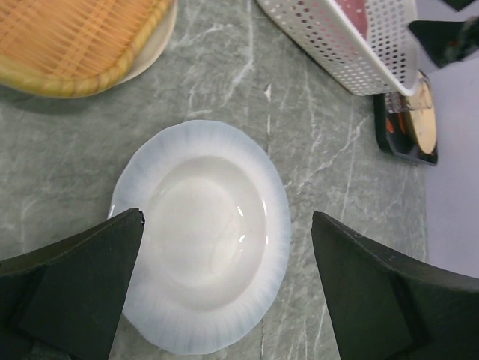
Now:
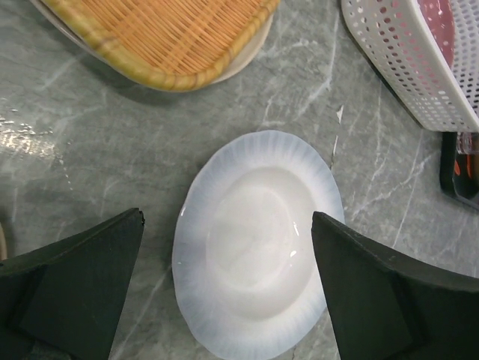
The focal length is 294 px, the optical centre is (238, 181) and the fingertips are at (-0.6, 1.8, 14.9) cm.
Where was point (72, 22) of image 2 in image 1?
out of view
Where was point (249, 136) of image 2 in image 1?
[171, 129]
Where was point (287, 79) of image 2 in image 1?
[206, 66]
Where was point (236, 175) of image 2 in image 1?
[164, 171]
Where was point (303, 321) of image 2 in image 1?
[262, 299]
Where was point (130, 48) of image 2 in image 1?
[13, 57]
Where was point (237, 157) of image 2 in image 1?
[161, 153]
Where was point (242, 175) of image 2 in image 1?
[171, 170]
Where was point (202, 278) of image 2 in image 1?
[147, 282]
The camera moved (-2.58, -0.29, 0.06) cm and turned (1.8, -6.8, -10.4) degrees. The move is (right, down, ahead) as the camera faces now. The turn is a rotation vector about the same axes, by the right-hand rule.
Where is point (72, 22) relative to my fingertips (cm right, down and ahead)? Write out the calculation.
Same point in image 1: out of view, so can't triangulate
Estimated depth ~ 15.3 cm
Right of the camera = (x - centre x) * depth / focal length = (72 - 238) * 15.3 / 294 = -8.6 cm
Down from the camera = (y - centre y) * depth / focal length = (22 - 181) * 15.3 / 294 = -8.3 cm
Offset = (right, down, depth) - fingertips = (-8.6, -8.3, 15.3) - (-0.6, 1.8, 14.9) = (-8.0, -10.1, 0.4) cm
If I closed now, would that point be between the fingertips? no
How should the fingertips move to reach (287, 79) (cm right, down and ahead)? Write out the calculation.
Same point in image 1: (206, 66)
Lens distortion: small
Corrected for the turn = (206, 66) rotated by (-1.8, 6.8, 10.4) degrees = (261, 76)
Disparity in x = 261 - 287 = -26 px
Pixels from centre = 261 - 238 = 23 px
Depth = (focal length * move right - pixels from centre * move ahead) / disparity = (294 * (-2.58) - 23 * 0.06) / (-26) = (-758.52 - 1.38) / (-26) = -759.9 / (-26) = 29.2 cm
Right of the camera = (x - centre x) * depth / focal length = (287 - 238) * 29.2 / 294 = 4.9 cm
Down from the camera = (y - centre y) * depth / focal length = (79 - 181) * 29.2 / 294 = -10.1 cm
Offset = (right, down, depth) - fingertips = (4.9, -10.1, 29.2) - (-0.6, 1.8, 14.9) = (5.5, -11.9, 14.3) cm
If I closed now, would that point be between the fingertips? no
